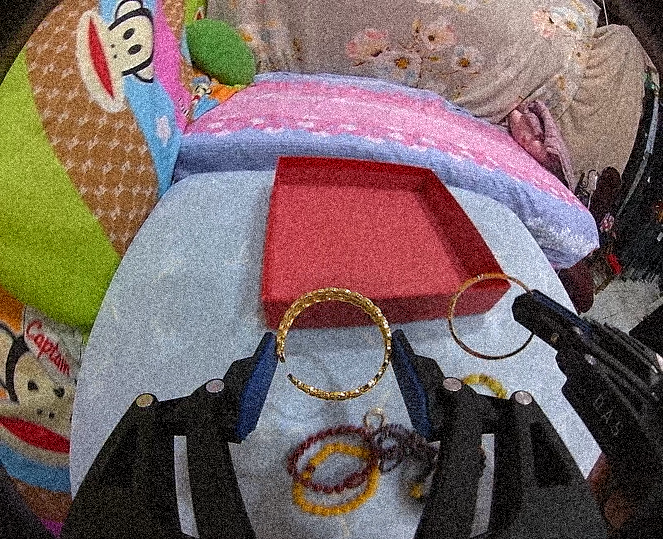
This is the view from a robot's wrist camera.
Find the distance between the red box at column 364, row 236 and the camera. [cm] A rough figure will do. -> 31
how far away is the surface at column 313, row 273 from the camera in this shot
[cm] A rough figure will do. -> 26
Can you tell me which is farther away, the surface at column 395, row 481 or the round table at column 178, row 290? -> round table at column 178, row 290
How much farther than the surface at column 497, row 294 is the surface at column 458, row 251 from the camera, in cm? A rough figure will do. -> 9
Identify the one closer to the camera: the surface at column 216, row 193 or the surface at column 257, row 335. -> surface at column 257, row 335
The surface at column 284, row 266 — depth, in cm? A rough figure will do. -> 27
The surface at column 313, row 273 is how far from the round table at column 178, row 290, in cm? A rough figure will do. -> 15
